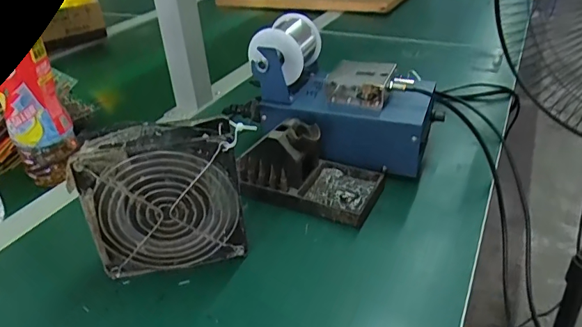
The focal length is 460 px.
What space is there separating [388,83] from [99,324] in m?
0.359

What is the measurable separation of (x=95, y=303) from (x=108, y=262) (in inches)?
1.31

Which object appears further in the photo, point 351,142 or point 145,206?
point 351,142

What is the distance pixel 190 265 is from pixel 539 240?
55.70 inches

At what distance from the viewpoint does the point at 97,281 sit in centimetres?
39.3

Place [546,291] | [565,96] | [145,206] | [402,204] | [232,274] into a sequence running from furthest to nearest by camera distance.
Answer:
[546,291] > [565,96] > [402,204] > [232,274] > [145,206]

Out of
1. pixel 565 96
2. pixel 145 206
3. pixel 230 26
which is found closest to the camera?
pixel 145 206

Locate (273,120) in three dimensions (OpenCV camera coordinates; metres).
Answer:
(-0.020, -0.049, 0.516)

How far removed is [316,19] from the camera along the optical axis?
43.40 inches

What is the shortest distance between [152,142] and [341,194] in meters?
0.199

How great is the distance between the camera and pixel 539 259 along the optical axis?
4.711 feet

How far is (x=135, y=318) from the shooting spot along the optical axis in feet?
1.157

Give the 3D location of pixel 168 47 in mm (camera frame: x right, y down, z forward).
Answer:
(-169, -160, 636)

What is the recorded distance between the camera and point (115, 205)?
35.5 centimetres

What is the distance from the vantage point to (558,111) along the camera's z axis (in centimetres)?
60.8

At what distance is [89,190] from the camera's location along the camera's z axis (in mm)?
345

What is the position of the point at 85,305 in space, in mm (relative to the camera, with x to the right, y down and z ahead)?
(-164, 114, 369)

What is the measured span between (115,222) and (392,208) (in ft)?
0.871

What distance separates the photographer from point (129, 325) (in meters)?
0.348

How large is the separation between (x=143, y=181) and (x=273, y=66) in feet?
0.669

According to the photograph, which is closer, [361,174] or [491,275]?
[361,174]

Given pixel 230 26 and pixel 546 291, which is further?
pixel 546 291

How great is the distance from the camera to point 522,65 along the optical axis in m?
0.581
